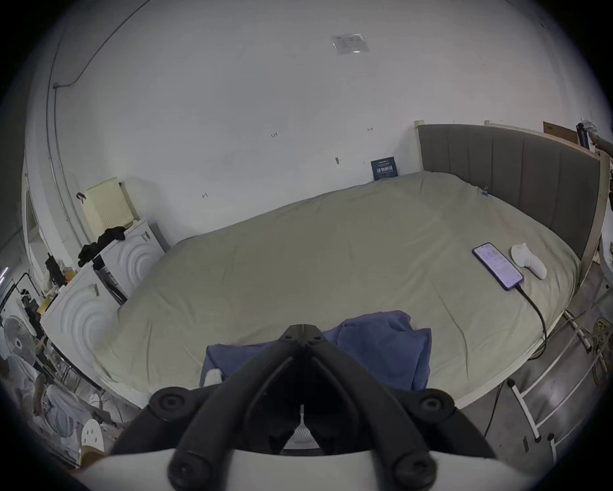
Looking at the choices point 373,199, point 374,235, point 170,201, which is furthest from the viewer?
point 170,201

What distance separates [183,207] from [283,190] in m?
0.830

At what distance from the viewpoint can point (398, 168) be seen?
115.4cm

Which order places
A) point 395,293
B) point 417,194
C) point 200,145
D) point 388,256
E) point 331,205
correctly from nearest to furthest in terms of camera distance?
point 395,293
point 388,256
point 417,194
point 331,205
point 200,145

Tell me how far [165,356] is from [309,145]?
1.276 metres

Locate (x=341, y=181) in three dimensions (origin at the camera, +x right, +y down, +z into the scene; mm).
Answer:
(235, -433, 1209)

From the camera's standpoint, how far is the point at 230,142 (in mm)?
1064

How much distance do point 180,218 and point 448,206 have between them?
1.759 m

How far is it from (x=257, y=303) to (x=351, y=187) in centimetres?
94.1

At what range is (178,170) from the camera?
1133mm

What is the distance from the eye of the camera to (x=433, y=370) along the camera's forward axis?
22.8 centimetres

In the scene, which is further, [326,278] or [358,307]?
[326,278]

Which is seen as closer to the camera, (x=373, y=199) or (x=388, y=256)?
(x=388, y=256)

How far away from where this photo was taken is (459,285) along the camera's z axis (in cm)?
33.6

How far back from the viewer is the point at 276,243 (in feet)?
2.543

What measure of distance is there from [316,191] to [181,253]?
1.011 meters

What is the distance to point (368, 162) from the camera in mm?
1147

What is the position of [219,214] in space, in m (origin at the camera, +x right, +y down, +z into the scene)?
(-0.656, -0.238, 1.314)

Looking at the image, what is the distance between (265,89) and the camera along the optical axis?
89.6 cm

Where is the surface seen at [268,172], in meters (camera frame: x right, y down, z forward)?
(-0.253, -0.487, 1.175)

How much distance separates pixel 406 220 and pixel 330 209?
1.319 ft

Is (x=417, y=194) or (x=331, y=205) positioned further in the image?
(x=331, y=205)

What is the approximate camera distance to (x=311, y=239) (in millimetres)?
713
